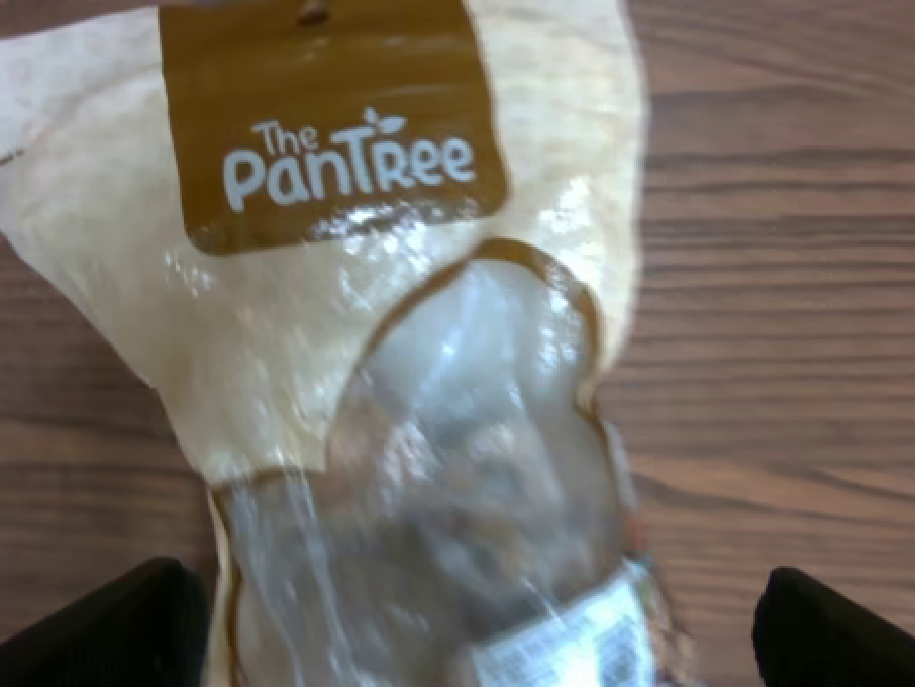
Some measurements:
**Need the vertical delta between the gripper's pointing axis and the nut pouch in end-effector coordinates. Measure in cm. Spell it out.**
Up by four centimetres.

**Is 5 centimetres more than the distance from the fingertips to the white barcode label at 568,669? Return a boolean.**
False

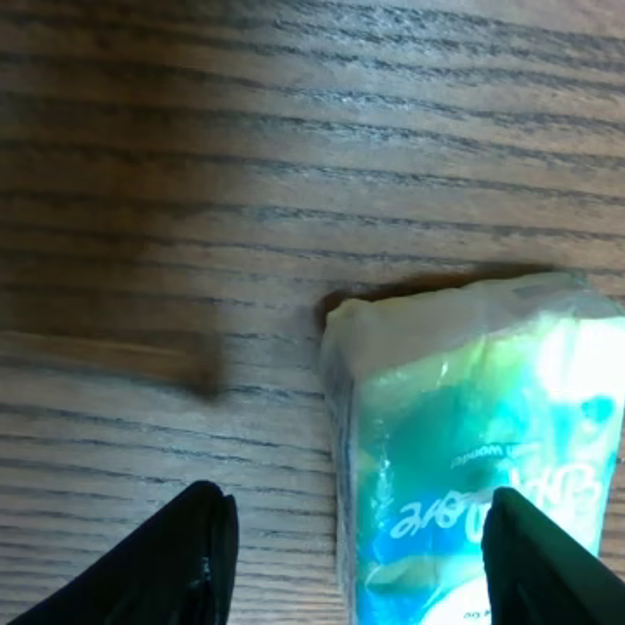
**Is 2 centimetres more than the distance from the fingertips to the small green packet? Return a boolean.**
False

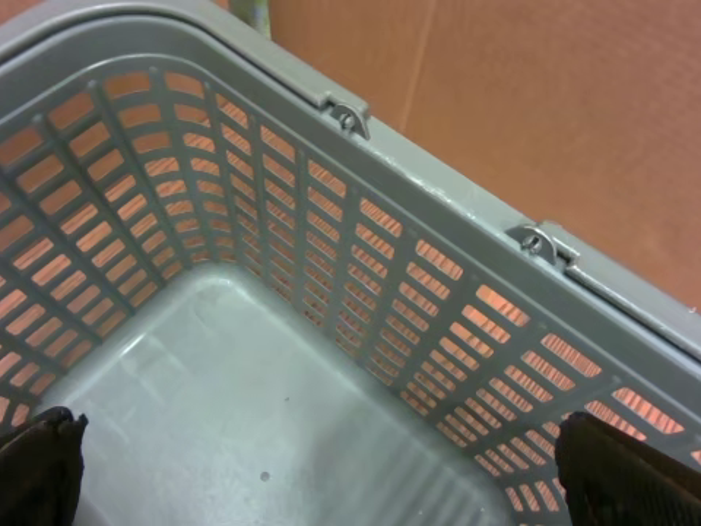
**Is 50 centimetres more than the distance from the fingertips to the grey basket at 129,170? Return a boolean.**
True

